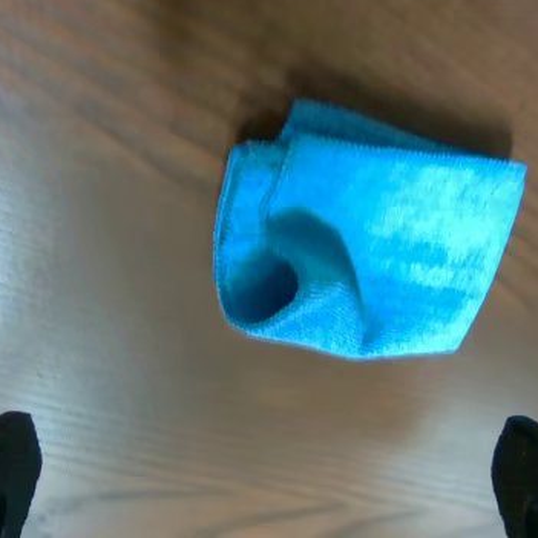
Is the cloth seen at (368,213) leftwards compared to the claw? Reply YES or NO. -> NO.
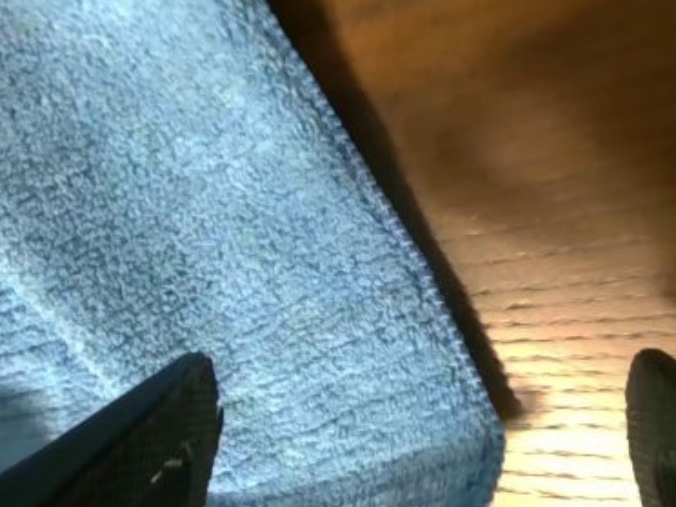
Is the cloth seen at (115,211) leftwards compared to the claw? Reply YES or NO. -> YES.
